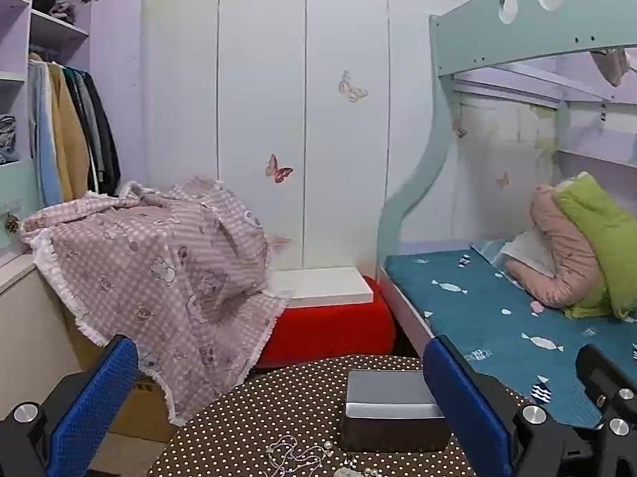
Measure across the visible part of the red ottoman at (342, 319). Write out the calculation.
Physical size ≈ 50.0 cm
Edges: (274, 327), (390, 314)
Apparent size = √((390 - 274)² + (327 - 314)²) = 117 px
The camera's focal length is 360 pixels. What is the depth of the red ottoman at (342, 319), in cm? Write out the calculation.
Depth = focal length × physical size / apparent size = 360 × 50.0 / 117 = 153.8 cm
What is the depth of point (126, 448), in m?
1.098
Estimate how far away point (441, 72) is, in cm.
142.2
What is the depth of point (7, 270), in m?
0.790
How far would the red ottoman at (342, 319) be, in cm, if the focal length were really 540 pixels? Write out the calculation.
Depth = focal length × physical size / apparent size = 540 × 50.0 / 117 = 230.8 cm
